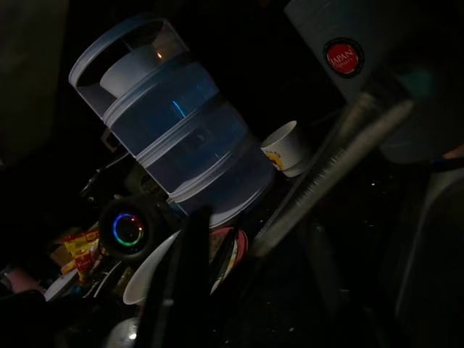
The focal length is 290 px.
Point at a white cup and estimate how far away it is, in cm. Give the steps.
Pixel: (286, 146)
Edges: (273, 163), (305, 139)
Apparent size = sqrt((305 - 273)**2 + (163 - 139)**2) = 40 px
True size ~ 7.6 cm
Depth = focal length * true size / apparent size = 290 * 7.6 / 40 = 55.1 cm
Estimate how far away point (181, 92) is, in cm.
56.4
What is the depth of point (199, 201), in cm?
60.1
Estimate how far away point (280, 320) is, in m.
0.30
